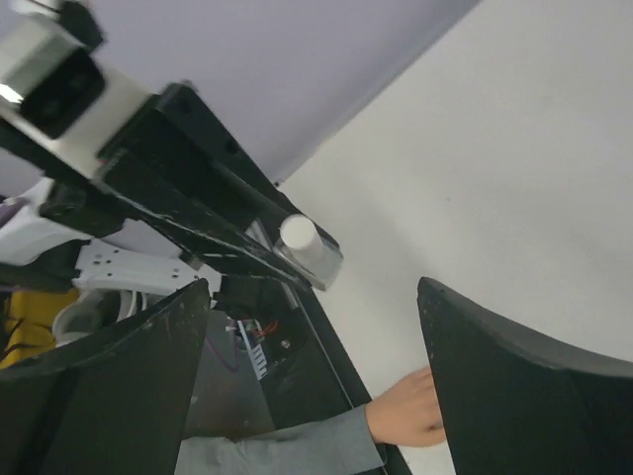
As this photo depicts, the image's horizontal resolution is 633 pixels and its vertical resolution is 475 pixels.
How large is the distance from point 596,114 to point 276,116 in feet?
1.823

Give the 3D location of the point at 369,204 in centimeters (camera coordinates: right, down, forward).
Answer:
(9.2, -6.8, 68.6)

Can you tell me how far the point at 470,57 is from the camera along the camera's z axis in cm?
68.9

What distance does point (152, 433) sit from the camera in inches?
3.84

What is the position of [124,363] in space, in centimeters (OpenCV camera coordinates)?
(-4.2, 2.6, 8.3)

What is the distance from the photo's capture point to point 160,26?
0.610 m

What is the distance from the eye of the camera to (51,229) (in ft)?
1.268

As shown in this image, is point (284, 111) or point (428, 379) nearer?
point (428, 379)

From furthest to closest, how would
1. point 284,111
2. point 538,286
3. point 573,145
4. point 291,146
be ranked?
point 291,146 > point 284,111 > point 573,145 > point 538,286

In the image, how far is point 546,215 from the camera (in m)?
0.518

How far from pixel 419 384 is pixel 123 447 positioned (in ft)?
1.549

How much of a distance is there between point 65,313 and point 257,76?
68.0cm

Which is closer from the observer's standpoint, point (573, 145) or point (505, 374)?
point (505, 374)

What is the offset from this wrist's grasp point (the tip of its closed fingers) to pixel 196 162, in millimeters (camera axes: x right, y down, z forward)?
(-71, -65, 80)

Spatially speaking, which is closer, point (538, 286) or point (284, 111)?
point (538, 286)

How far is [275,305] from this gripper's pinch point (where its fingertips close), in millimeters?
558

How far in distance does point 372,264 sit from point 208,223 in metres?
0.455

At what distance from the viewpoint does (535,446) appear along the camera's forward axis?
0.237 feet

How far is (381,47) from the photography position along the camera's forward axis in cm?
79.6

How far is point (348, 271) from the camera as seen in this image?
65.6 cm

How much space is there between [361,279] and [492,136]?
12.10 inches

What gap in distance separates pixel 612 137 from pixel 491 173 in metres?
0.154

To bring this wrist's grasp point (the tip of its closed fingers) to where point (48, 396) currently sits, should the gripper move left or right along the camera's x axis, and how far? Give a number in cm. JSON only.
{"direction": "left", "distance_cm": 4.0}

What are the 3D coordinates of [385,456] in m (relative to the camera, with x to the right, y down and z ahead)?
(0.087, 0.277, 0.496)

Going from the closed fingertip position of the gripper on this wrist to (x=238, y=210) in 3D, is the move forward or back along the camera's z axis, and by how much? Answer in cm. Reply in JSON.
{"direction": "forward", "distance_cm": 10.6}

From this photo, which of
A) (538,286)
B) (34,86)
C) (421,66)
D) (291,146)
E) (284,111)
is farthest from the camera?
(291,146)

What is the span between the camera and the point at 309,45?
2.399ft
